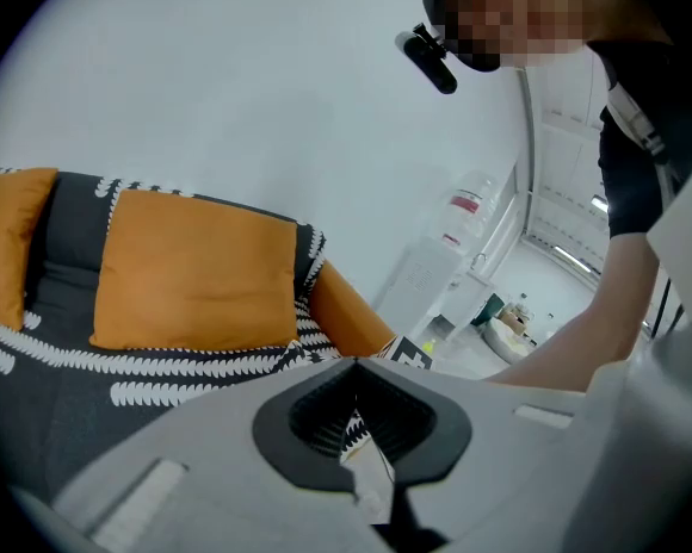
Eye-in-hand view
Check whether the distance from the camera to point (498, 331) is below 1 meter. Write 1 for yes and 0 for no.
Answer:
0
camera to point (224, 269) longer than camera to the red label at (463, 204)? Write 1 for yes and 0 for no.
Answer:
0
Taking depth into account, what's the distance between point (224, 269) and the red label at (463, 204) in meters?
Answer:
1.11
Tell me how far into the scene point (458, 348) sits, measured from the camera. Give it in meters.
Answer:
1.76
closest to cam between point (487, 353) and point (475, 157)?
Answer:
point (475, 157)
